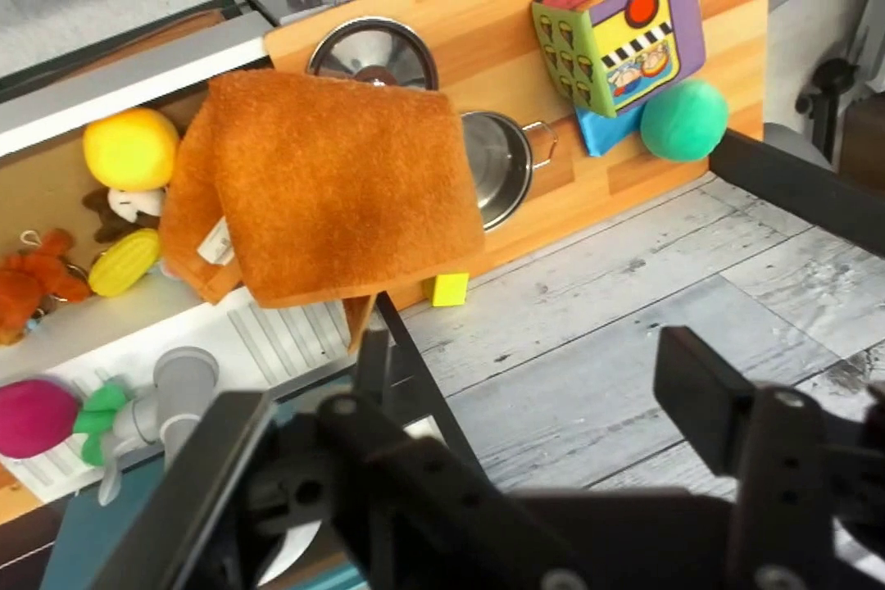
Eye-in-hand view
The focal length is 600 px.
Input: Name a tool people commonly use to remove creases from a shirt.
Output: A clothes iron
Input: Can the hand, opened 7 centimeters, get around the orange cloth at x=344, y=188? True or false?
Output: False.
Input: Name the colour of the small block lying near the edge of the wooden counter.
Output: The small block is yellow.
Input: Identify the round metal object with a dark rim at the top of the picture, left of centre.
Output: It is a pot lid.
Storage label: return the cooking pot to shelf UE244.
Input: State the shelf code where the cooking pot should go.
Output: The cooking pot should go to shelf UE244.
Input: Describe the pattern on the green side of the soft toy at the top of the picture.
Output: It has rows of small ice-cream-cone-like shapes on it.
